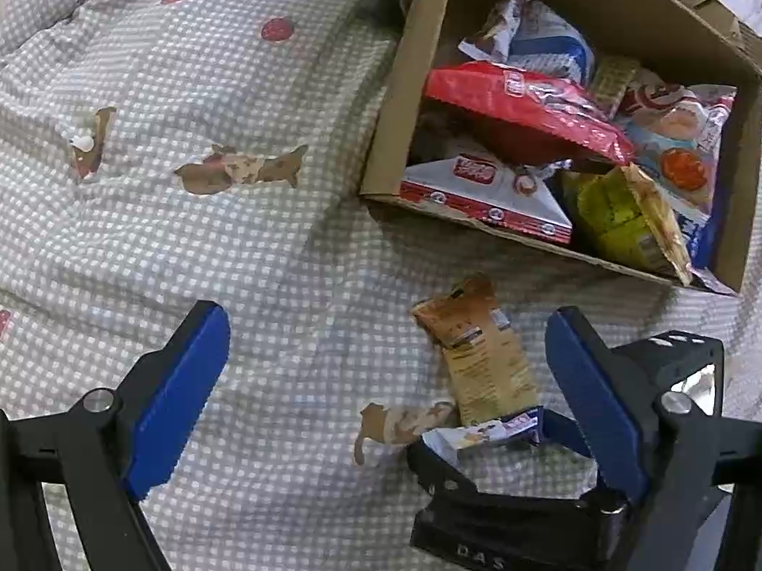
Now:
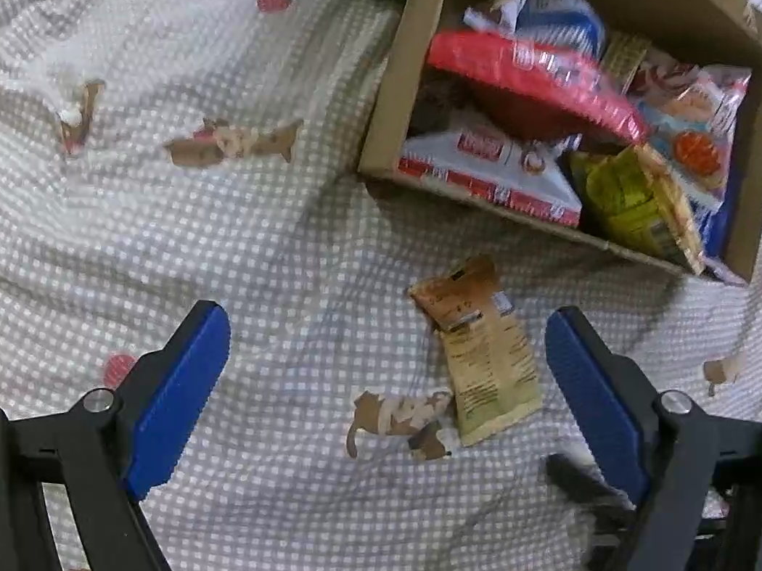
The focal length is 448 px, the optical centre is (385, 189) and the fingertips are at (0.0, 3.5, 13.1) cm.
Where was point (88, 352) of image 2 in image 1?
[105, 369]
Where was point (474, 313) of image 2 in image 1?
[474, 330]
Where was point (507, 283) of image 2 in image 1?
[503, 298]
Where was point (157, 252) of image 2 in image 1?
[171, 273]
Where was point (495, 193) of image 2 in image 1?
[490, 214]
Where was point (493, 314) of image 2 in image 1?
[492, 330]
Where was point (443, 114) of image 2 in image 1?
[441, 142]
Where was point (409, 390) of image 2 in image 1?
[412, 401]
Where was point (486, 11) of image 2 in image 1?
[480, 40]
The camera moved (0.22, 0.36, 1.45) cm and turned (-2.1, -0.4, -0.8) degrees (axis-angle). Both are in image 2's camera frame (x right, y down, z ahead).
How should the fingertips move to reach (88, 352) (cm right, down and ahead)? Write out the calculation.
Same point in image 1: (105, 369)
Lens distortion: too large to triangulate
Depth by eye ~ 18.1 cm
Right of the camera ~ -15.2 cm
Down from the camera ~ 8.4 cm
From the fingertips = (right, down, depth) - fingertips = (-15.2, 8.4, 18.1) - (0.0, 3.5, 13.1) = (-15.2, 4.9, 5.0) cm
Is that point where the fingertips would close? no
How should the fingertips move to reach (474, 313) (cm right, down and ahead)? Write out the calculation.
Same point in image 1: (474, 330)
Lens distortion: small
Without the rotation = (474, 330) rotated by (2.1, 0.4, 0.8) degrees = (474, 314)
Shift in y = 314 - 313 = 1 px, too small to triangulate
Depth by eye ~ 23.7 cm
Right of the camera ~ 4.9 cm
Down from the camera ~ 6.8 cm
From the fingertips = (right, down, depth) - fingertips = (4.9, 6.8, 23.7) - (0.0, 3.5, 13.1) = (4.9, 3.3, 10.6) cm
Is that point where the fingertips would close? no
